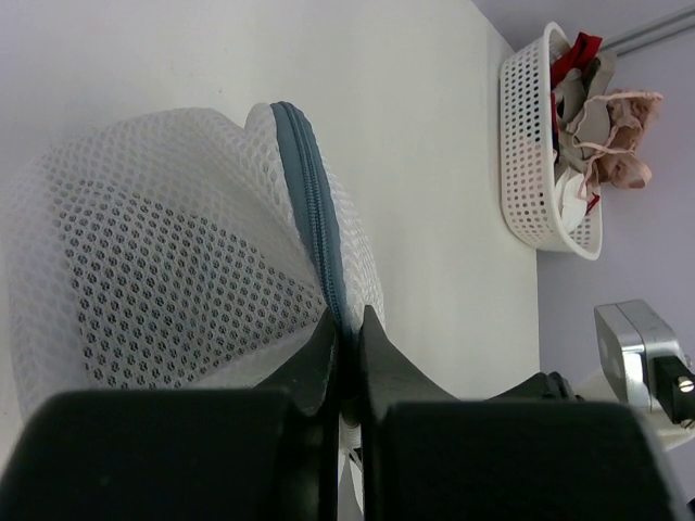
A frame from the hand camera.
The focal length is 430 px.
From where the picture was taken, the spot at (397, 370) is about 3.5 inches away.
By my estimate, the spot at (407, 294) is 18.1 inches from the camera.
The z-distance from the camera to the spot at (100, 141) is 7.2 inches.
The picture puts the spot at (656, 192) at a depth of 26.4 inches.
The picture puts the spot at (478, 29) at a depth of 25.5 inches.
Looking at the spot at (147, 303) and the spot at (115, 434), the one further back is the spot at (147, 303).
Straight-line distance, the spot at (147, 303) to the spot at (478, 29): 26.4 inches.
